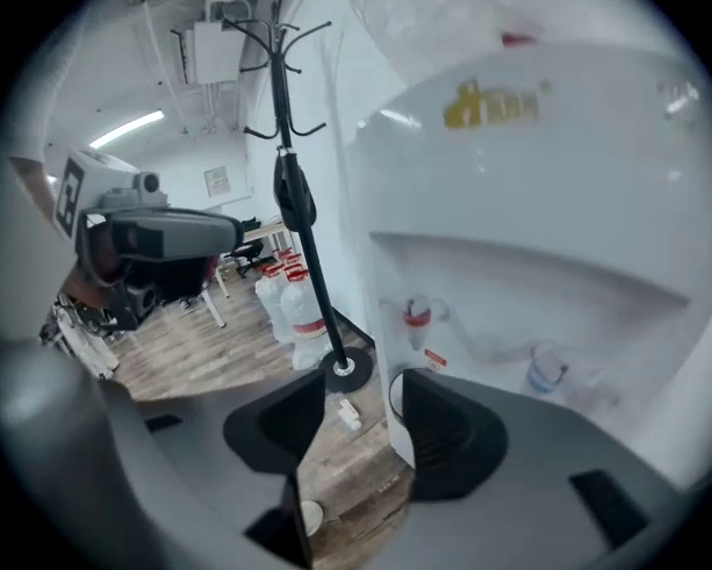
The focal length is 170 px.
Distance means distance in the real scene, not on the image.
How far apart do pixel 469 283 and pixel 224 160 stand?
15.104ft

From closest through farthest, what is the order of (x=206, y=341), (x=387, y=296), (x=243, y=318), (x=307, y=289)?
(x=387, y=296)
(x=307, y=289)
(x=206, y=341)
(x=243, y=318)

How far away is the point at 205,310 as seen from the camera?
184.3 centimetres

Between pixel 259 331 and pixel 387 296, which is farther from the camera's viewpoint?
pixel 259 331

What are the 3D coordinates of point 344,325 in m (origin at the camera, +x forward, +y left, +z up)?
(1.129, 0.076, -0.265)

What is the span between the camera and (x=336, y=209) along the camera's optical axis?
2.576 feet

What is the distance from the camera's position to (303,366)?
89.4cm

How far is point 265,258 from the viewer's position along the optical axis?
341.4 cm

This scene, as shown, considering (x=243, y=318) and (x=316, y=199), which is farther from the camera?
(x=243, y=318)

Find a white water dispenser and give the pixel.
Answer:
(531, 219)

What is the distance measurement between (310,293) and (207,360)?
1.038 metres

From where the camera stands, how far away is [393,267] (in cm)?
19.3

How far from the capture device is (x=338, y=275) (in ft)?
3.344

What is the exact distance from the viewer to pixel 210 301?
130.3 cm

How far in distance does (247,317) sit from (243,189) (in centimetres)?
316.1

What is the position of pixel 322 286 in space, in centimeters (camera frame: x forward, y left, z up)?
(64.5, 12.5, -0.4)

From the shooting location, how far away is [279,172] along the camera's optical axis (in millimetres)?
515

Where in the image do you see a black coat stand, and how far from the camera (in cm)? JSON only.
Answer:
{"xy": [300, 219], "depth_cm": 54.9}

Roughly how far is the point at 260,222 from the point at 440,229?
12.962 feet
